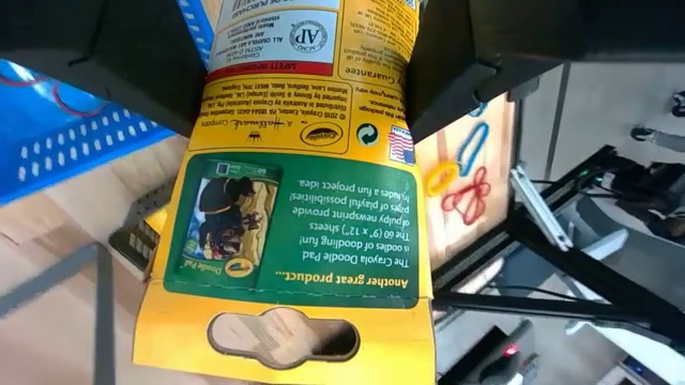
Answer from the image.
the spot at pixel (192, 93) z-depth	8.8 cm.
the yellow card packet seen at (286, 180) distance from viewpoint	7.6 cm.
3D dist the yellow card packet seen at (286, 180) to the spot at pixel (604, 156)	79.3 cm.
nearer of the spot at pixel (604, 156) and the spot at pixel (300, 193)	The spot at pixel (300, 193).
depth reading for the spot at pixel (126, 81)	6.6 cm.
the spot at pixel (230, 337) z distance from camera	41.2 cm.
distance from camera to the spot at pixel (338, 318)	6.8 cm.
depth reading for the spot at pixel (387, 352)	6.9 cm.
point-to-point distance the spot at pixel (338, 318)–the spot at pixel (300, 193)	2.7 cm.
